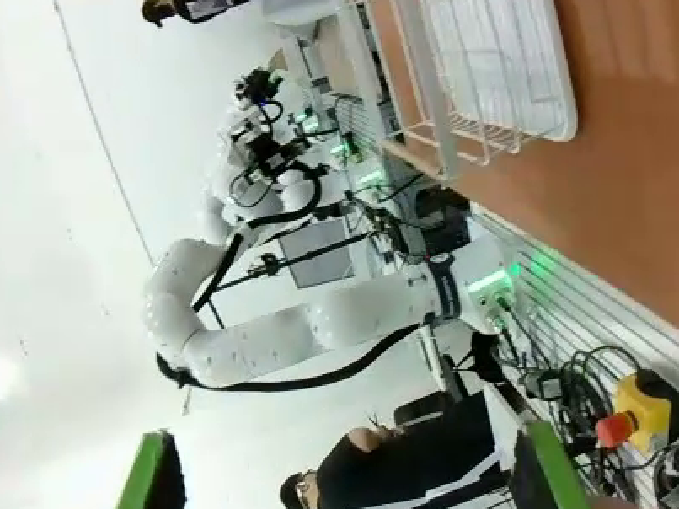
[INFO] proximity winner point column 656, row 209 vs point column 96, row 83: point column 656, row 209
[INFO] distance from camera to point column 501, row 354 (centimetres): 135
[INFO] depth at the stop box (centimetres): 68
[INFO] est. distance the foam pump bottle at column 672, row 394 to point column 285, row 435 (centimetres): No foam pump bottle in view.
